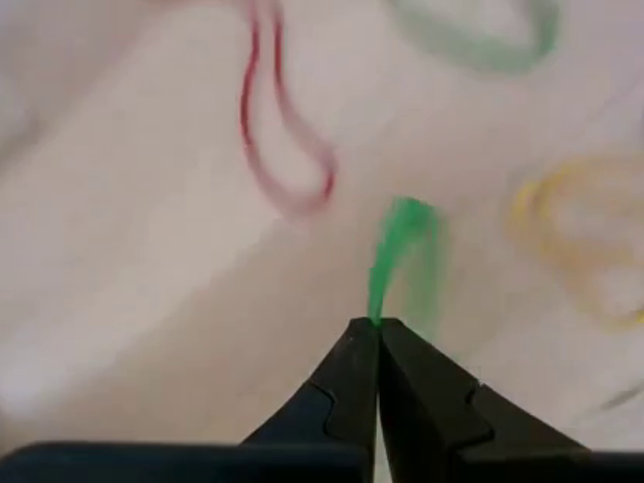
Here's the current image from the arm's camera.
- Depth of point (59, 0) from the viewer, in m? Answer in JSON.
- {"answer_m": 0.206}
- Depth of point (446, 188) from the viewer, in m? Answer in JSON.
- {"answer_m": 0.198}
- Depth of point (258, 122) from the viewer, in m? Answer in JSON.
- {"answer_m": 0.203}
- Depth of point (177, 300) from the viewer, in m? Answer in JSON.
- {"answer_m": 0.217}
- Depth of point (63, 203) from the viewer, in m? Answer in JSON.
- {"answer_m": 0.218}
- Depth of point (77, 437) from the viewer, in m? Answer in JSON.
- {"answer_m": 0.231}
